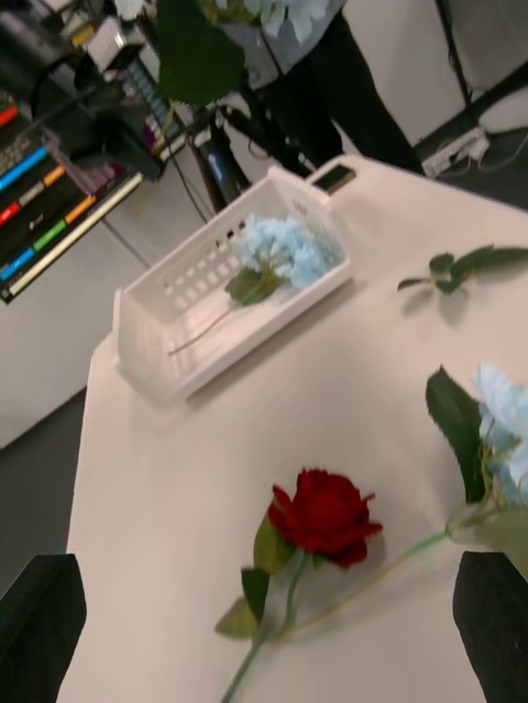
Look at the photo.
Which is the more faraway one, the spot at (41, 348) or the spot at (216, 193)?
I'd go with the spot at (41, 348).
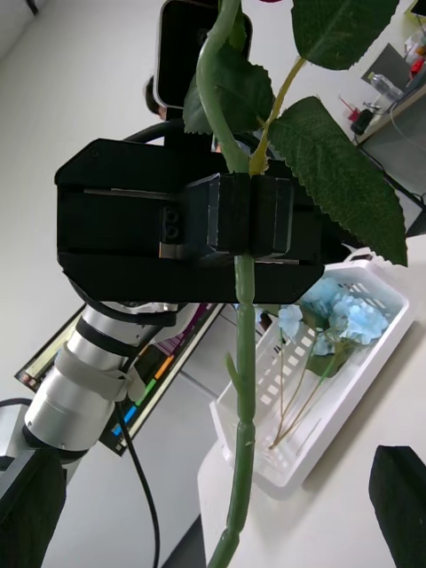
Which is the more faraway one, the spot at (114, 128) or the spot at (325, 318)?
I'd go with the spot at (114, 128).
